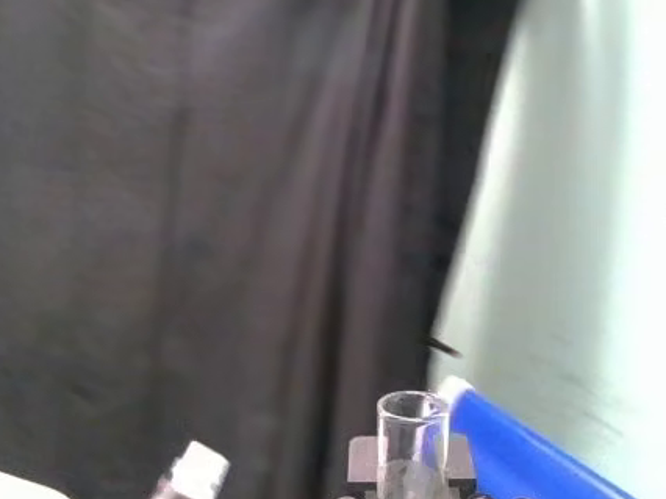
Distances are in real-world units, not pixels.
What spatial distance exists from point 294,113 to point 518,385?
0.705m

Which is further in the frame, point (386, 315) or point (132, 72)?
point (132, 72)

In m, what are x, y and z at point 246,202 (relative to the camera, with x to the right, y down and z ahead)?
(-0.177, -0.097, 1.281)

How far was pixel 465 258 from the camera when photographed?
147.3 centimetres

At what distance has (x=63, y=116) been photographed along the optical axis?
1.254 m

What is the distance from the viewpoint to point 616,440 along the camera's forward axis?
2.980ft

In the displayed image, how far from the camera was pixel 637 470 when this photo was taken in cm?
86.3

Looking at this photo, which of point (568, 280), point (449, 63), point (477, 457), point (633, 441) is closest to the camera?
point (477, 457)

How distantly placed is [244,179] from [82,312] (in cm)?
42.6

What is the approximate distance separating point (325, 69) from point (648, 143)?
2.094 feet

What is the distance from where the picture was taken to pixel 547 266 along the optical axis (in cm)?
114.0

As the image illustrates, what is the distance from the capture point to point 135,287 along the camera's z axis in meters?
1.281

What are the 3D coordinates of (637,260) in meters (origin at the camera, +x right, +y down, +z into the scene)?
(0.468, 0.017, 0.917)

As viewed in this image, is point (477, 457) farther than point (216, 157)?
No

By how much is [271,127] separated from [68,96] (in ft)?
1.332

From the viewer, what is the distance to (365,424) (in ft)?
3.232

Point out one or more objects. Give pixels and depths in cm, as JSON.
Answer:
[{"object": "test tube", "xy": [413, 454], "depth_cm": 14.4}]

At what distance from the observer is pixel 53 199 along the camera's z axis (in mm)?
1264
